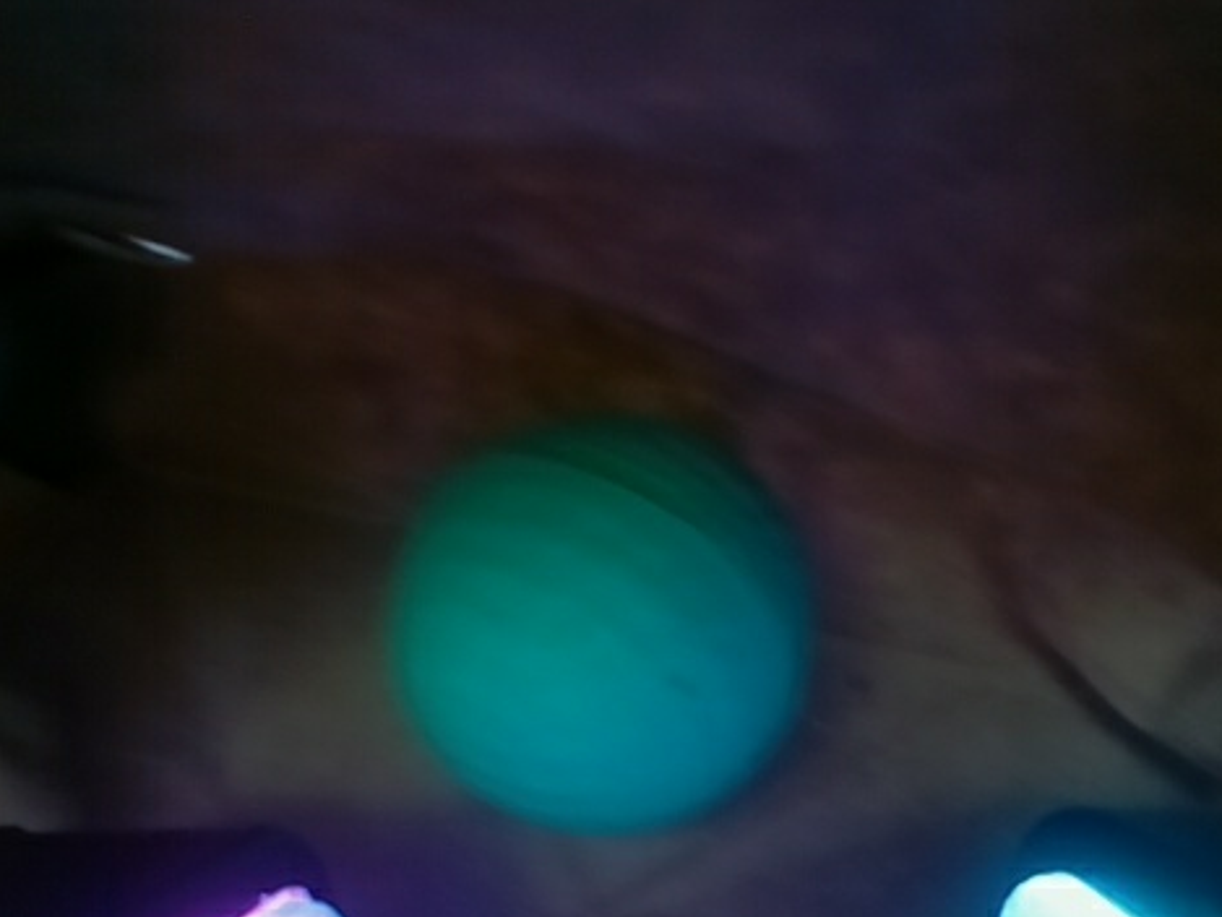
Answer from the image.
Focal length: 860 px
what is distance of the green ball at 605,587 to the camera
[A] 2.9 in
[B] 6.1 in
[A]
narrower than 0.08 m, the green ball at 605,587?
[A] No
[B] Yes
[B]
